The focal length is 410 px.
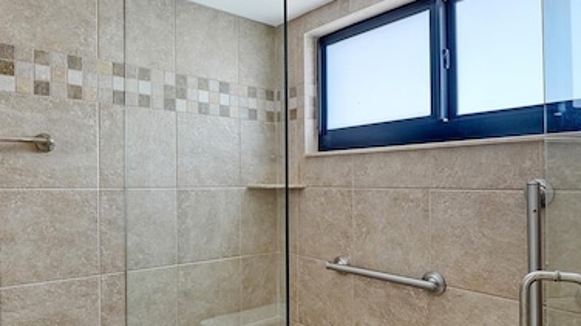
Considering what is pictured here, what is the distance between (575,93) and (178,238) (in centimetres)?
112

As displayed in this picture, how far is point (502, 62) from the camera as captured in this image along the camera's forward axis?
59.2 inches

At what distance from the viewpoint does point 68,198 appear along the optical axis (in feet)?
4.32

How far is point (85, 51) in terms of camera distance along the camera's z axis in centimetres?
139

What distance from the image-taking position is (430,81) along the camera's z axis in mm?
1694

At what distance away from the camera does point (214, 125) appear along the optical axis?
1128mm

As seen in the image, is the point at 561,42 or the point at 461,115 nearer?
the point at 561,42

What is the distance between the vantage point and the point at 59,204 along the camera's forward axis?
1.30m

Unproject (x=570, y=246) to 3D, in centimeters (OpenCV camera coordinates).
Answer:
(68, 21, 109)

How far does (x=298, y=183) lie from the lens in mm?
2033

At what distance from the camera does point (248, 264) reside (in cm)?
106

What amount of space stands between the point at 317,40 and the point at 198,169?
46.2 inches

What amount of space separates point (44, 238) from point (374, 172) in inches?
48.7

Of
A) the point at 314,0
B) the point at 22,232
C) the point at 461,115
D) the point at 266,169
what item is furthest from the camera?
the point at 314,0

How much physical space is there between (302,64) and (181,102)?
95cm

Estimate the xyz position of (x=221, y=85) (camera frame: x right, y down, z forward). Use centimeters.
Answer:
(-19, -21, 111)

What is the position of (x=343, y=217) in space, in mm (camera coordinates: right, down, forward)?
(219, 236, 1801)

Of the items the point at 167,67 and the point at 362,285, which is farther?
the point at 362,285

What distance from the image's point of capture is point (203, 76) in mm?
1167

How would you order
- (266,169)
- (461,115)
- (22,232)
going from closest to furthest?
(266,169)
(22,232)
(461,115)

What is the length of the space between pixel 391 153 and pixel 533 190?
0.55 m

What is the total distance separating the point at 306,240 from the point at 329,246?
0.14m

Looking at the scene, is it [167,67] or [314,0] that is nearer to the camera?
[167,67]
